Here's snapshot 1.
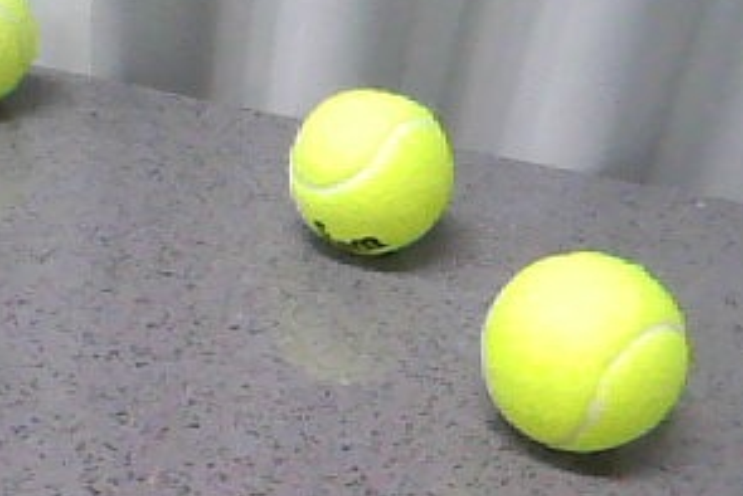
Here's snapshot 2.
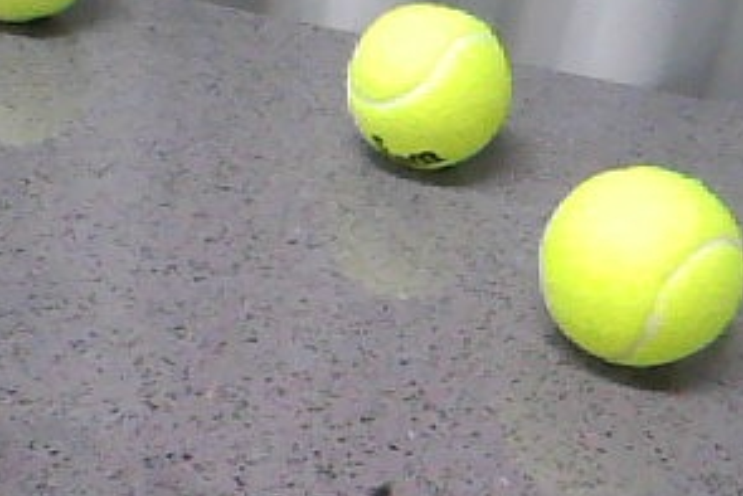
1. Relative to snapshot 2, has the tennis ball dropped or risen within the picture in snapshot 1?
dropped
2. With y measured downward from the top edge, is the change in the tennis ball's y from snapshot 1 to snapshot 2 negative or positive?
negative
